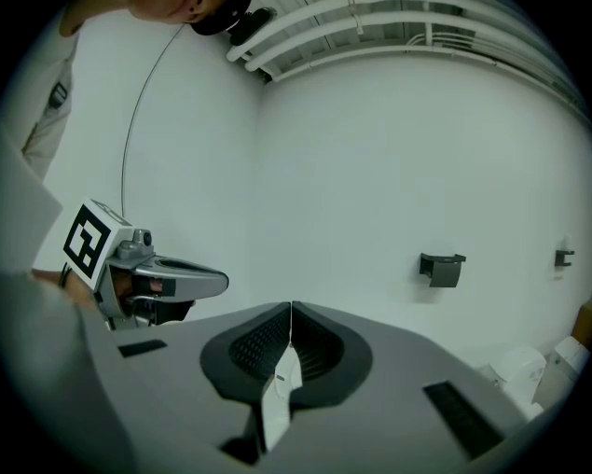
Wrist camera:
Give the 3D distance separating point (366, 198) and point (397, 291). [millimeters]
471
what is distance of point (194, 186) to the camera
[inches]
24.7
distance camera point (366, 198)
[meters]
0.626
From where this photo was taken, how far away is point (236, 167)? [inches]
33.7
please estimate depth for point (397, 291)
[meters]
0.557
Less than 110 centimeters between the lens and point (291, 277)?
Yes.
